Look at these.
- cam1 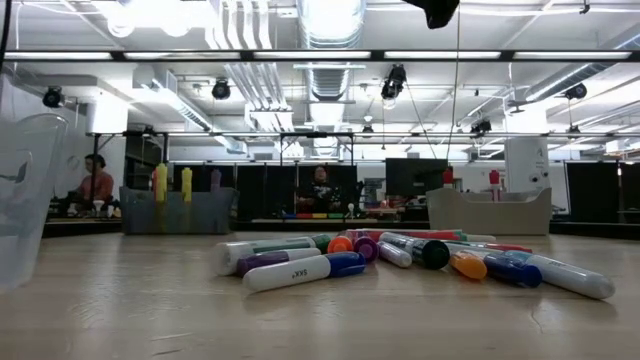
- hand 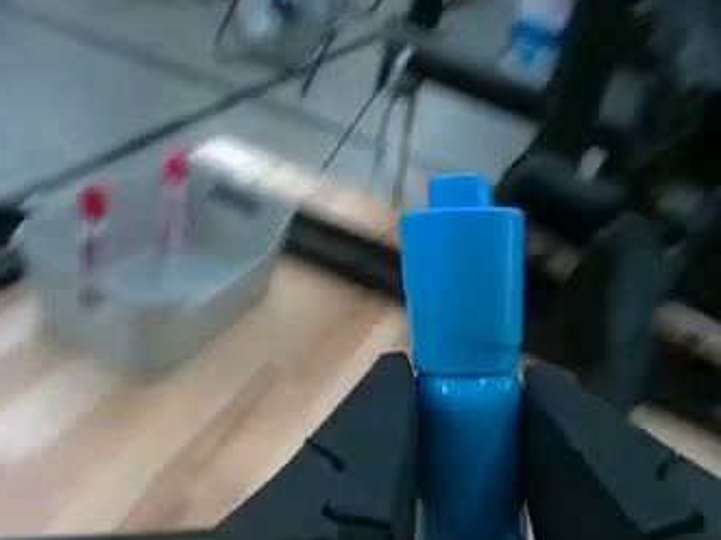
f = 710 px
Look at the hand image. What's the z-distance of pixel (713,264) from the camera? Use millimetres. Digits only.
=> 236
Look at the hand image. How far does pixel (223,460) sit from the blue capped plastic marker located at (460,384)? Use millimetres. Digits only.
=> 428
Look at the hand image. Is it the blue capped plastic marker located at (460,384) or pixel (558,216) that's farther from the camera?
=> pixel (558,216)
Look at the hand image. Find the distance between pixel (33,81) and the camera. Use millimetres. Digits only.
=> 2881
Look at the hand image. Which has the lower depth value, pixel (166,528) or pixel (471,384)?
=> pixel (471,384)
